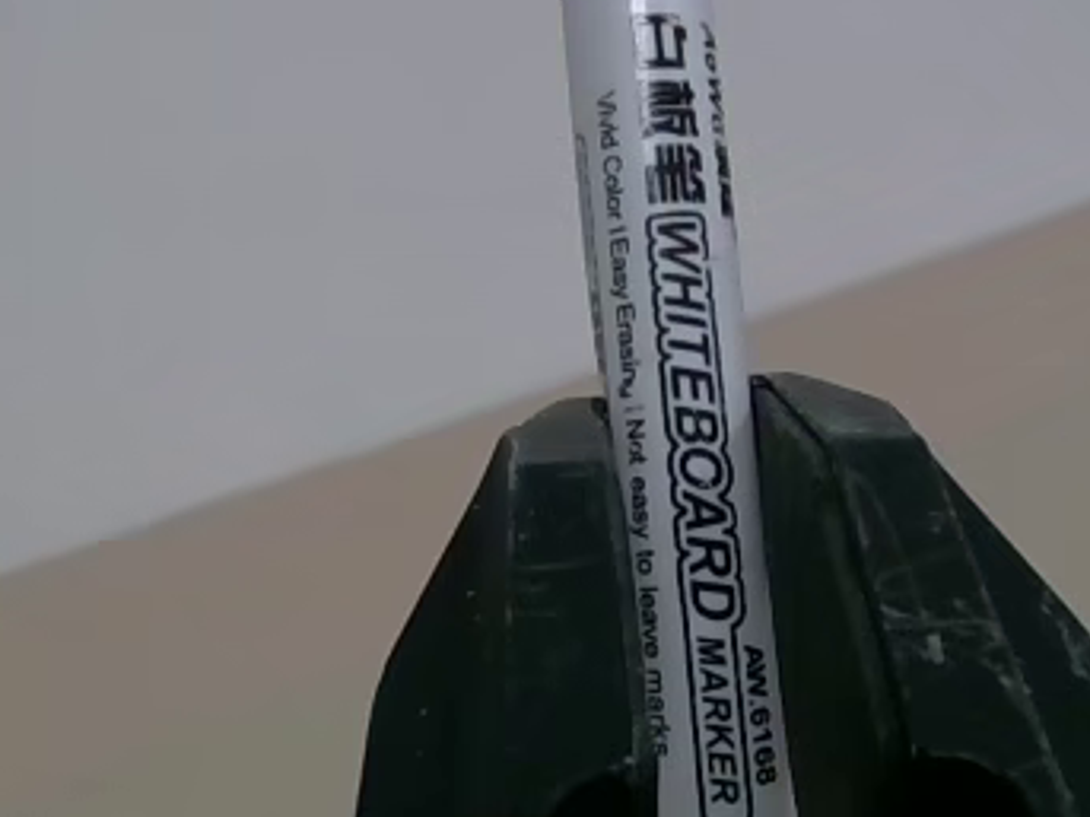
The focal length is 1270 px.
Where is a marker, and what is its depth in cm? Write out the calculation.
Position in the image: (659, 322)
Endpoints: (599, 356), (741, 340)
Apparent span = sqrt((741 - 599)**2 + (356 - 340)**2) = 143 px
Real span ~ 1.1 cm
Depth = focal length * real span / apparent span = 1270 * 1.1 / 143 = 9.8 cm
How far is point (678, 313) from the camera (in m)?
0.10
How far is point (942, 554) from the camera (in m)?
0.07
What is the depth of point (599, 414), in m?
0.10
